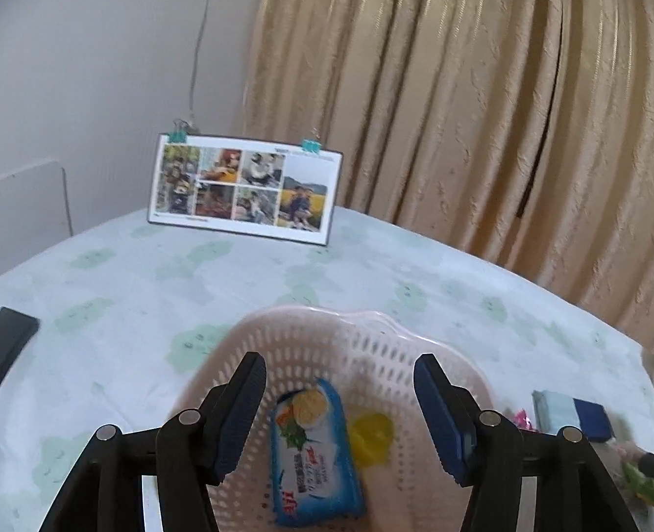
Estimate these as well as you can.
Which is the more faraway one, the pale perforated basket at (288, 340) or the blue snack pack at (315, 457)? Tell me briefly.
The pale perforated basket is further.
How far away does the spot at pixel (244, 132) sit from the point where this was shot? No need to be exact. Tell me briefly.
Roughly 109 centimetres.
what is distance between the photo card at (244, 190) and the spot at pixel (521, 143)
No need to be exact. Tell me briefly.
Somewhere around 74 centimetres.
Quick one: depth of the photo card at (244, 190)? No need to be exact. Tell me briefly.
43 centimetres or so.
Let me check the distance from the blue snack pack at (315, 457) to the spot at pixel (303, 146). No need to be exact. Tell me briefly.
approx 40 centimetres
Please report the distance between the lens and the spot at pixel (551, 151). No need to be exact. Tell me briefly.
Looks like 66 centimetres.
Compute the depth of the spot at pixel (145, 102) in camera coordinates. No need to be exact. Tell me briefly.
I'd estimate 71 centimetres.
